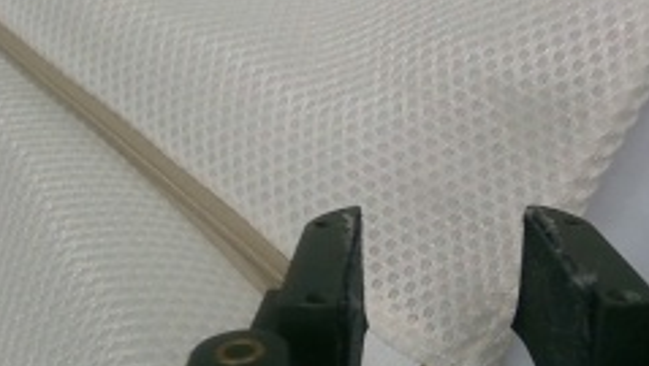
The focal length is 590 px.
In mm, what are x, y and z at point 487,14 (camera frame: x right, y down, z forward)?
(46, -47, 165)

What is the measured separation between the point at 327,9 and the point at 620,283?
5.77 inches

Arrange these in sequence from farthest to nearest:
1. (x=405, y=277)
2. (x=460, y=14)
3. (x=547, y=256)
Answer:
(x=460, y=14) > (x=405, y=277) > (x=547, y=256)

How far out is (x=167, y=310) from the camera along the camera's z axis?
148 mm

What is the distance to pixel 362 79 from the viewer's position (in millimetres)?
170

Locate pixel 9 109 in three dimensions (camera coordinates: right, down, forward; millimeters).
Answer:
(-102, -23, 213)

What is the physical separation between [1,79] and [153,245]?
0.10m

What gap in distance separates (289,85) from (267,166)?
1.01 inches

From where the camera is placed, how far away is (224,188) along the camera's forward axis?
6.78 inches

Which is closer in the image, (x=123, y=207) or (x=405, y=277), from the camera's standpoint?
(x=405, y=277)

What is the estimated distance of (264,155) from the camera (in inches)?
6.67

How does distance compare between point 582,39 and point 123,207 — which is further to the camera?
point 123,207

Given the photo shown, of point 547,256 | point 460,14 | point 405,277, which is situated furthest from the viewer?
point 460,14

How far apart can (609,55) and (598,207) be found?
3.6cm

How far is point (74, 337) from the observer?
15.1cm

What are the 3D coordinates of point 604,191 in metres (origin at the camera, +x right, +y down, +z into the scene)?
(0.069, 0.002, 0.138)

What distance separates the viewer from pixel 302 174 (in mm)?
161

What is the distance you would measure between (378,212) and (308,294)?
0.07 meters

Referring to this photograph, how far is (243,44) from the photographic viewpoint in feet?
0.62

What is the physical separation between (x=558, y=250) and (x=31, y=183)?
0.16m

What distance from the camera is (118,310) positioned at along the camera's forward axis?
15.0 cm

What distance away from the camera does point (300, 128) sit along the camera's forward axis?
0.17m

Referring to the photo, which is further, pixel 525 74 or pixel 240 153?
pixel 240 153
